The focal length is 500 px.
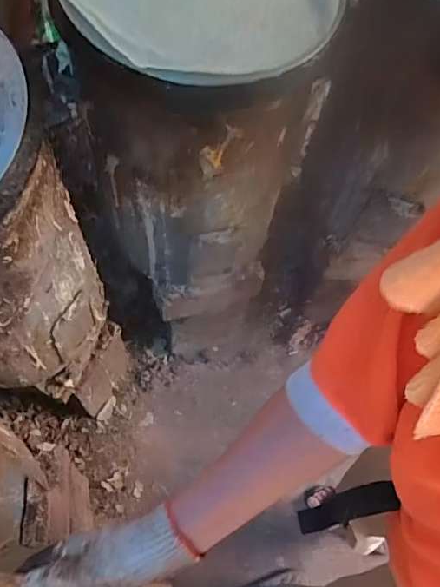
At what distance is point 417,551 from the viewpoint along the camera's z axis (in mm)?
314

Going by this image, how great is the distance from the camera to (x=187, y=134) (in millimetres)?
755

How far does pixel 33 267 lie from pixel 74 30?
11.99 inches

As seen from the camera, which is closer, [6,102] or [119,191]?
[6,102]

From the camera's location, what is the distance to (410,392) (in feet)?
0.91

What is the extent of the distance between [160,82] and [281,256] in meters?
0.89

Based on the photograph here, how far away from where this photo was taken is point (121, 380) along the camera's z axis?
4.425 ft

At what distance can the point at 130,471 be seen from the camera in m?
1.23

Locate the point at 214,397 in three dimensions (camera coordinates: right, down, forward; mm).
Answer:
(-17, 294, 1343)

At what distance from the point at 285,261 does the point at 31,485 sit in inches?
36.63

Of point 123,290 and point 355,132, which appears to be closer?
point 355,132

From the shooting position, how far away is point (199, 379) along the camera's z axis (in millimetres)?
1372

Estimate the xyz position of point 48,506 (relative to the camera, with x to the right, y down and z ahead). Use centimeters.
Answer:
(-43.3, 53.5, 114.3)

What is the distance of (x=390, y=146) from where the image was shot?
92.9cm

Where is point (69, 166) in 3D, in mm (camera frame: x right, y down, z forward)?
(-379, -293, 1329)

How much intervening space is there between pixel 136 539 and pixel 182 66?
55.0 centimetres

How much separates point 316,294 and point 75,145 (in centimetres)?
70.3

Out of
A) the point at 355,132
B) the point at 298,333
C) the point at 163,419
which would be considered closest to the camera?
the point at 355,132

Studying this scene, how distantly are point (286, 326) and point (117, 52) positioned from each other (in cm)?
90.9

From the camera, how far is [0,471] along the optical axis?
1.15 m

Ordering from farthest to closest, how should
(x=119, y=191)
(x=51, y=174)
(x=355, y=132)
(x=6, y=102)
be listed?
(x=355, y=132), (x=119, y=191), (x=51, y=174), (x=6, y=102)

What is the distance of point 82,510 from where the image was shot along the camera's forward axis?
116.4 centimetres

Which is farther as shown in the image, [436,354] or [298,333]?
[298,333]
